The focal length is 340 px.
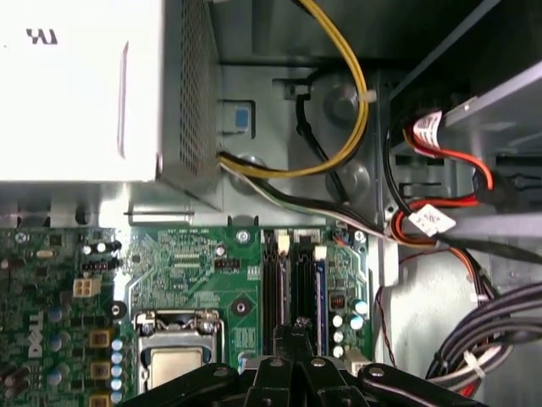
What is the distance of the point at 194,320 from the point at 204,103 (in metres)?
0.127

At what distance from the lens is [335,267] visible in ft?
0.687

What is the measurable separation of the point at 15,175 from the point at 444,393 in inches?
4.54

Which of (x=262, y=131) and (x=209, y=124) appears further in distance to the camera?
(x=262, y=131)

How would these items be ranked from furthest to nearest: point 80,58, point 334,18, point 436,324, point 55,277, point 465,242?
point 436,324
point 55,277
point 334,18
point 465,242
point 80,58

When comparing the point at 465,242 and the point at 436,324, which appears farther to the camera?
the point at 436,324

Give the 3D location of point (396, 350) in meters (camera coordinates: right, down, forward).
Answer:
(0.085, 0.095, 0.223)

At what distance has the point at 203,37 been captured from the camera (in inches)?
5.25

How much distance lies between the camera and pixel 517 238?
0.110m

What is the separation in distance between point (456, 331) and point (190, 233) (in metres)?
0.154

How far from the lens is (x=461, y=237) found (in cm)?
14.6

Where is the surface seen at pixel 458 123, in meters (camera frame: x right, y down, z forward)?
(0.088, -0.039, 0.155)

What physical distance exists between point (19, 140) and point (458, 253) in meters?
0.199

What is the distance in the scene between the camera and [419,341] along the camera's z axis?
22.6cm

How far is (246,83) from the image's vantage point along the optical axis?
0.224 meters

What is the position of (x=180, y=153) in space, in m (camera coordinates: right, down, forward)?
(-0.023, -0.014, 0.087)

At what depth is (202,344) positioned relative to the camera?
0.644 feet

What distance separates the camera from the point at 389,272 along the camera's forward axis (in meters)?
0.217

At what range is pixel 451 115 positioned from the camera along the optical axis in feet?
0.504

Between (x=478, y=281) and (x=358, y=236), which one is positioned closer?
(x=478, y=281)

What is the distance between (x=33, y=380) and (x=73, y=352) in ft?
0.089

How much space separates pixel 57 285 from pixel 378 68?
0.805 feet

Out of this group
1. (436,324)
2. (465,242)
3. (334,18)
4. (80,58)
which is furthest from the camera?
(436,324)
